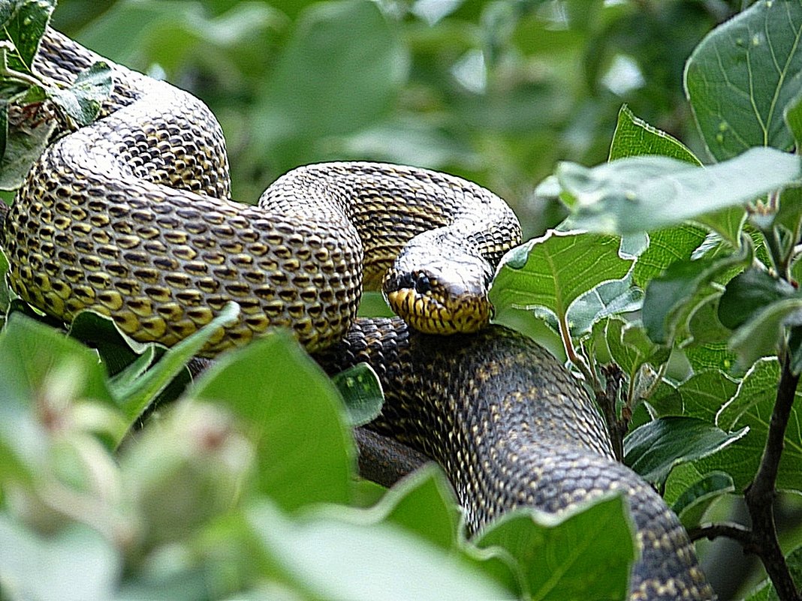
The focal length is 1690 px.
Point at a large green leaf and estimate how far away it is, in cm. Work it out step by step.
Pixel: (284, 420)
Opposite edges: (242, 350), (336, 502)
Apparent span = √((336 - 242)² + (502 - 350)²) = 179 px
Real span ≈ 4.3 cm
Distance = focal length · real span / apparent span = 1690 · 4.3 / 179 = 40.6 cm
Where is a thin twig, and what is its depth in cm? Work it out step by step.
Pixel: (727, 532)
Opposite edges: (691, 528), (754, 539)
Apparent span = √((754 - 691)² + (539 - 528)²) = 64 px
Real span ≈ 2.1 cm
Distance = focal length · real span / apparent span = 1690 · 2.1 / 64 = 55.5 cm
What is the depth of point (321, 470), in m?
0.40
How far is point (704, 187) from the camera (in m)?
0.44
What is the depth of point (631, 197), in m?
0.44
